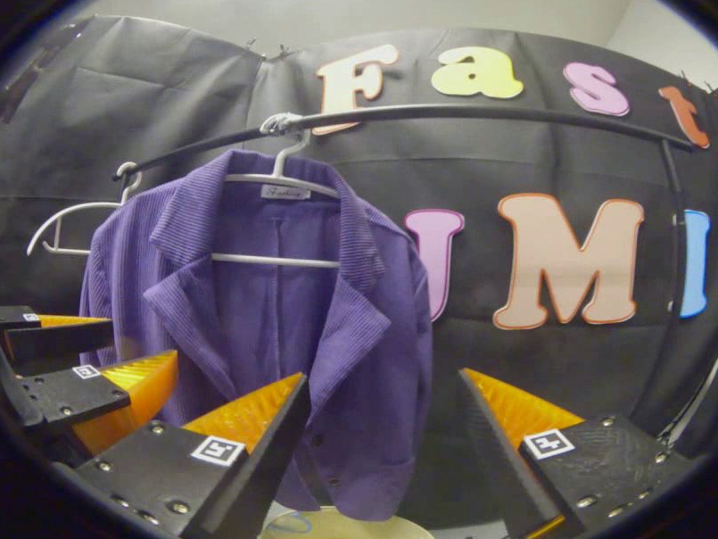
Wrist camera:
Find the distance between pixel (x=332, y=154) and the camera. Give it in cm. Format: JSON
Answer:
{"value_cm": 68.7}
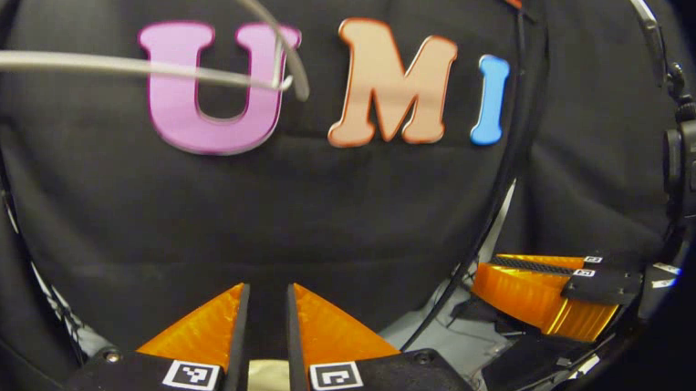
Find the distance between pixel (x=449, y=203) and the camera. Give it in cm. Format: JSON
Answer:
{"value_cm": 54.5}
